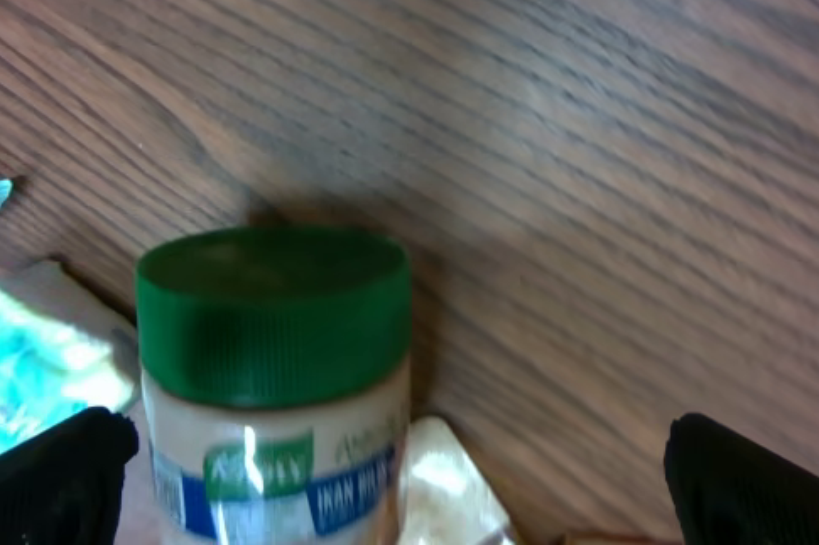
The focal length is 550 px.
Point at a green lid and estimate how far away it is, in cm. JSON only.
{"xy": [274, 318], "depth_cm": 11.1}
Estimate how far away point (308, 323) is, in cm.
11.4
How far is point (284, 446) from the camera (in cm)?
11.5
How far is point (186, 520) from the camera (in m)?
0.122
